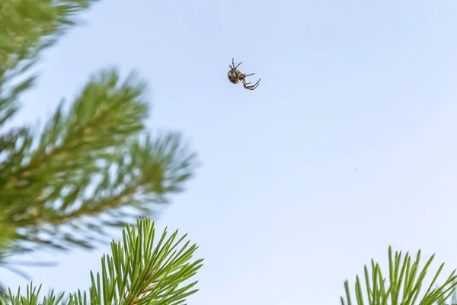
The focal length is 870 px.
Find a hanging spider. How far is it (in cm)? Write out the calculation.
Location: (240, 76)
Edge pixels: (228, 65), (255, 88)
Apparent size = √((255 - 228)² + (88 - 65)²) = 35 px
Physical size ≈ 1.7 cm
Depth = focal length · physical size / apparent size = 870 · 1.7 / 35 = 42.3 cm
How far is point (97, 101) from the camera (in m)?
0.226
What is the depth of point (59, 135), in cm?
22.5
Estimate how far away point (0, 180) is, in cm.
22.1
